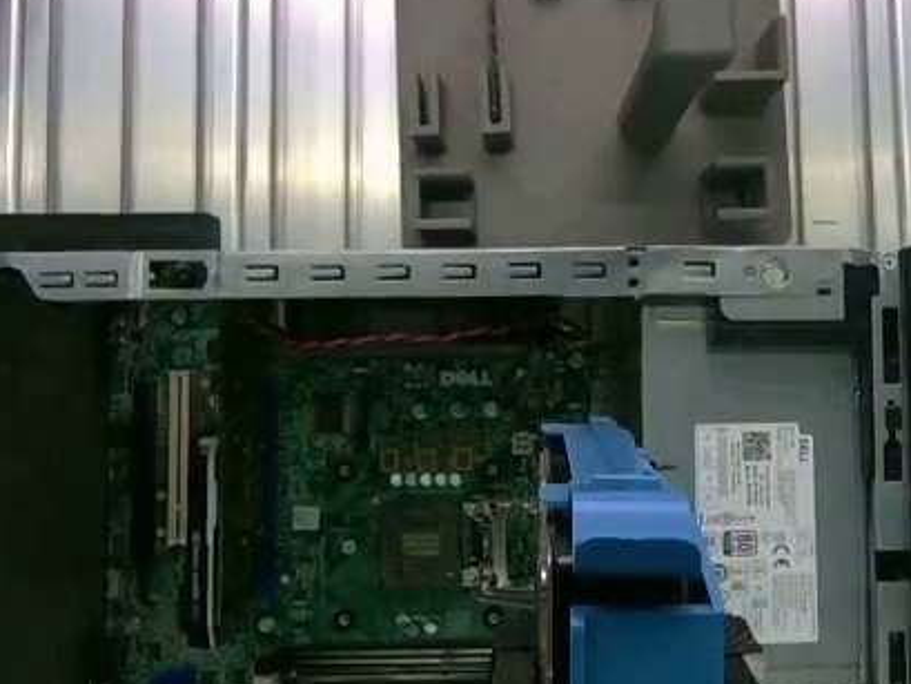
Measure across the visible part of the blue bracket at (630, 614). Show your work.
True span: about 2.1 cm
Opposite edges: (571, 620), (722, 606)
Span in the image = sqrt((722 - 571)^2 + (620 - 606)^2) = 152 px
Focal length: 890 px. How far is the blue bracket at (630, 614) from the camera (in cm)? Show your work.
Distance from the camera = focal length * true span / span in the image = 890 * 2.1 / 152 = 12.3 cm
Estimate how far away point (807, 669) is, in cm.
31.0
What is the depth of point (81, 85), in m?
0.473
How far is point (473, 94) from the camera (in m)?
0.471
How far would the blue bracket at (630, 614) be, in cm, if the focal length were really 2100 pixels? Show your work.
Distance from the camera = focal length * true span / span in the image = 2100 * 2.1 / 152 = 29.0 cm
